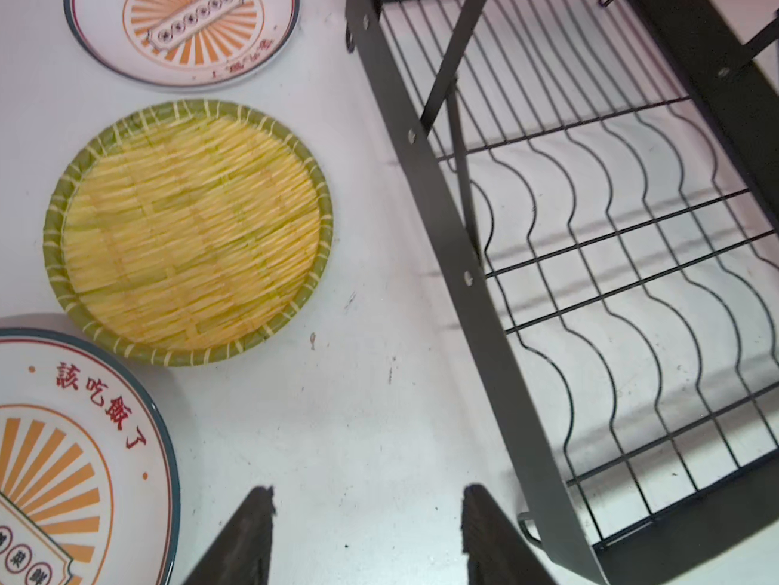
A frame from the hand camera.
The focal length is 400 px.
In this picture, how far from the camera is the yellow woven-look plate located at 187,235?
0.271 meters

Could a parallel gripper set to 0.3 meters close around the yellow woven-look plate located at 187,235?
Yes

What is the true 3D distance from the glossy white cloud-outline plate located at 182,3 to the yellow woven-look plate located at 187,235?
0.203 meters

